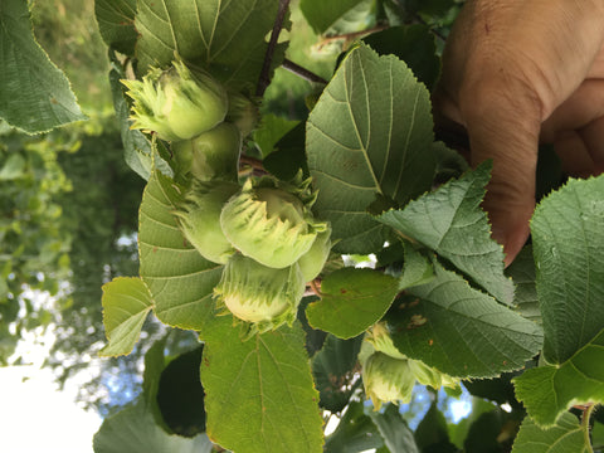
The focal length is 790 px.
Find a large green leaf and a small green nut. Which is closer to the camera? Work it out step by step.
Large green leaf: pixel (369, 145), depth: about 24.2 cm
Small green nut: pixel (272, 222), depth: about 21.2 cm
Depths: 21.2 < 24.2
Closer to the camera: small green nut
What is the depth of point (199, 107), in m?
0.229
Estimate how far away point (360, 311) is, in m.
0.244
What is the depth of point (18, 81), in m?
0.268
